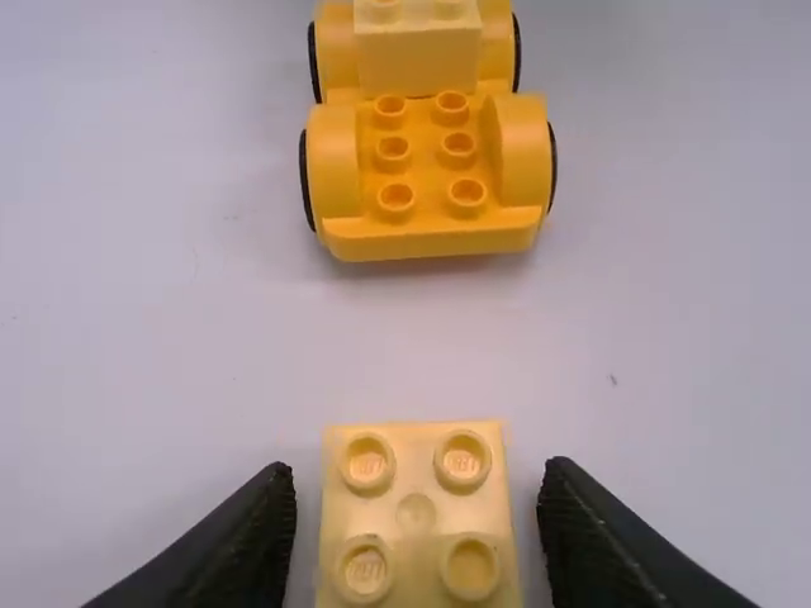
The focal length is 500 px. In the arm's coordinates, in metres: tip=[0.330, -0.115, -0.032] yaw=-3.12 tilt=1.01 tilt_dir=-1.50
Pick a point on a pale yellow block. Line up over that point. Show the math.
Pale yellow block: pixel (417, 513)
Where the gripper would land: (418, 488)
Gap right in the picture ≈ 0.001 m
Gap up in the picture ≈ -0.007 m
Picture right, in the arm's axes = (cos(yaw), sin(yaw)) = (cos(-3.12), sin(-3.12)) = (-1.000, -0.022)
Picture up, in the arm's axes = (-sin(yaw), cos(yaw)) = (0.022, -1.000)
Move = gap right × picture right + gap up × picture up = 0.001 × (-1.000, -0.022) + (-0.007) × (0.022, -1.000) = (-0.001, 0.007) m
Target = tip + move = (0.330, -0.115) + (-0.001, 0.007) = (0.329, -0.108) m
Length of the move = √((-0.001)² + 0.007²) = 0.007 m
Lined up already (within 0.02 m)? 0.007 < 0.02, so yes
